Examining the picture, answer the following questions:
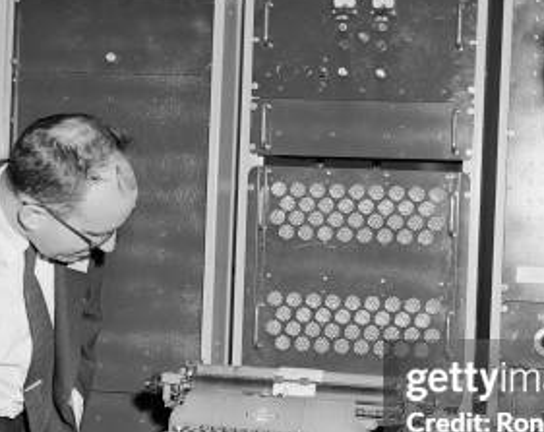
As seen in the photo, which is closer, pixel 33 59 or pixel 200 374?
pixel 200 374

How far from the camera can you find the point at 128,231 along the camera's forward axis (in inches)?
125

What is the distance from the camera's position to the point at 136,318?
317 centimetres

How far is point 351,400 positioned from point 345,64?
997 mm

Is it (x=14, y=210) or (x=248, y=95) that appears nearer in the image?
(x=14, y=210)

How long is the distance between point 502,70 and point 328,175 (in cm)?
53

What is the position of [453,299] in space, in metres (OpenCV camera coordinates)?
(0.47, 0.22, 3.08)

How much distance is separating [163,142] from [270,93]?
313 millimetres

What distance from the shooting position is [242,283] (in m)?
3.16

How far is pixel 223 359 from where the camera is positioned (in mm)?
3227

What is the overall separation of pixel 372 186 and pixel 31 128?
3.48ft

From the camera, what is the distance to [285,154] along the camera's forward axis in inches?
125

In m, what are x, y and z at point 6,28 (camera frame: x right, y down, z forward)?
(-0.72, -0.51, 3.21)

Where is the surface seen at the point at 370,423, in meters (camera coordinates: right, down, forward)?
(0.21, 0.45, 2.55)

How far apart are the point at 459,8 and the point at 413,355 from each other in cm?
91

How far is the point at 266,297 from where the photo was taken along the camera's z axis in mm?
3176

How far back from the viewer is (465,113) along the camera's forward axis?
10.1 feet

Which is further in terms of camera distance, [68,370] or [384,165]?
[384,165]

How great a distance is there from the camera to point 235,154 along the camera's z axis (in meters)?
3.28

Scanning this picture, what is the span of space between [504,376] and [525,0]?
3.22 ft

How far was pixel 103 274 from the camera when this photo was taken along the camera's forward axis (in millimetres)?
3167
